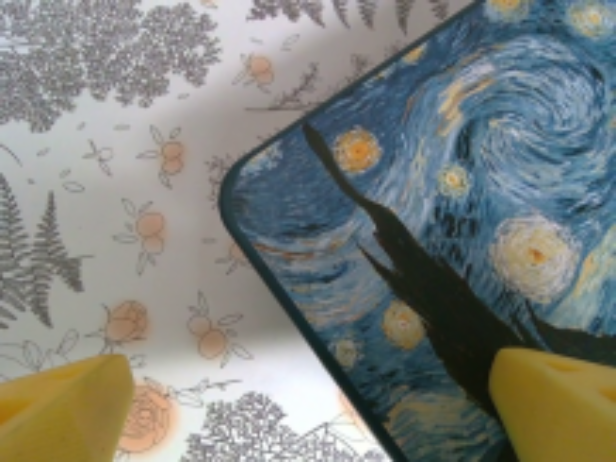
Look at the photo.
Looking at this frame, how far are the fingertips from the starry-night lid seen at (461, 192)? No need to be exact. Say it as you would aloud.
two inches
